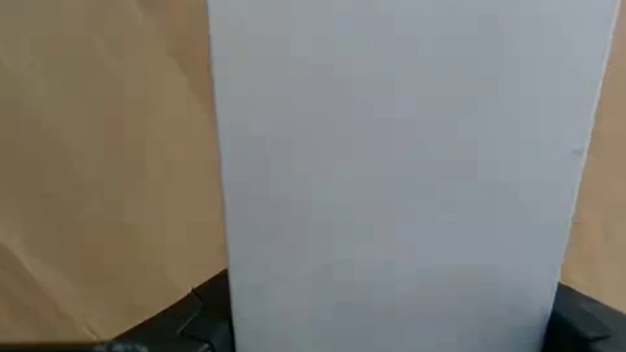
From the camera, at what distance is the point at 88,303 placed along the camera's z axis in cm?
15.4

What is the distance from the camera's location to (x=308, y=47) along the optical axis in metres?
0.05

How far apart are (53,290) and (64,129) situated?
0.202ft

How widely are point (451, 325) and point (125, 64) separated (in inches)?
4.33

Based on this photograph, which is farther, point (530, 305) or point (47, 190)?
point (47, 190)

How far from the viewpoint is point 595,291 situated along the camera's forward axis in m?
0.14

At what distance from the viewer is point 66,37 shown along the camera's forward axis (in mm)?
121

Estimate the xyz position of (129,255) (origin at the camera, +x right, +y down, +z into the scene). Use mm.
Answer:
(-63, 27, 146)

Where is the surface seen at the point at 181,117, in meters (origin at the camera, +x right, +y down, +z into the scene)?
(-0.039, -0.017, 0.127)

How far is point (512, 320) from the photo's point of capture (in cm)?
6.3

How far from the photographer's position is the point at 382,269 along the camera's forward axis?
0.200 ft

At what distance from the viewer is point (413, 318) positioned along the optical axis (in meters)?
0.06

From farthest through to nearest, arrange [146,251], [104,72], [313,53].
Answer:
[146,251] → [104,72] → [313,53]

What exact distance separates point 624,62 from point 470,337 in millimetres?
99

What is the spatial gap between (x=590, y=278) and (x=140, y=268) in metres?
0.16

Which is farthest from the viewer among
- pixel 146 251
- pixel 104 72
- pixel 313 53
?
pixel 146 251

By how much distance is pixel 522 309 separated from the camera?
62 millimetres

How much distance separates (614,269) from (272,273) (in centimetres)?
13.5

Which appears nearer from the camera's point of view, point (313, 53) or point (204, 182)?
point (313, 53)

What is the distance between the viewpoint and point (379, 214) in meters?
0.06

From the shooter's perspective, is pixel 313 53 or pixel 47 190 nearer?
pixel 313 53

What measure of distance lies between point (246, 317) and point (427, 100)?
0.141 ft

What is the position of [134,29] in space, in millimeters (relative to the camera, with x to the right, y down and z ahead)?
(-49, -40, 119)
